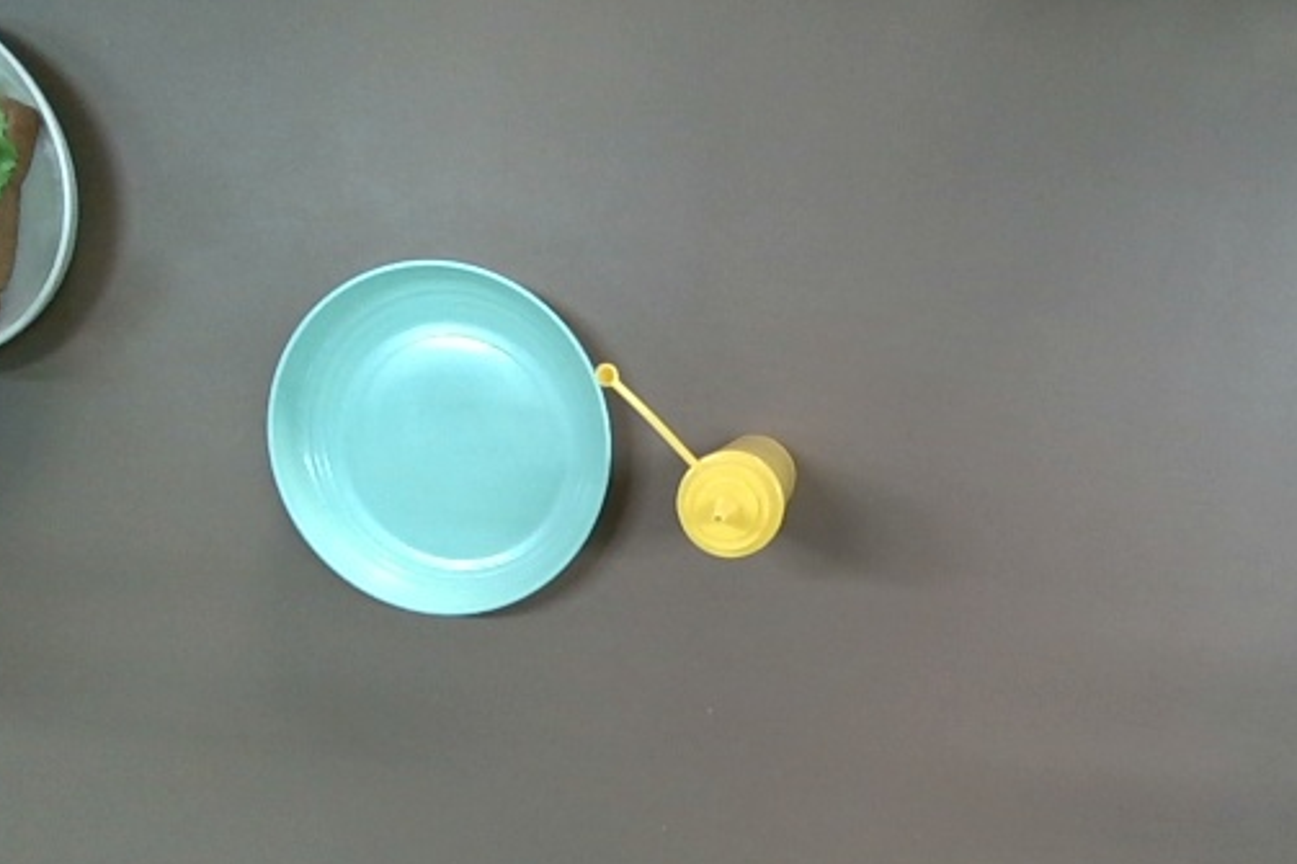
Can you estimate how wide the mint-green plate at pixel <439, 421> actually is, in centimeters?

19.6 cm.

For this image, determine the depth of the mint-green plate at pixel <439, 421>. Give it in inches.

22.7 in.

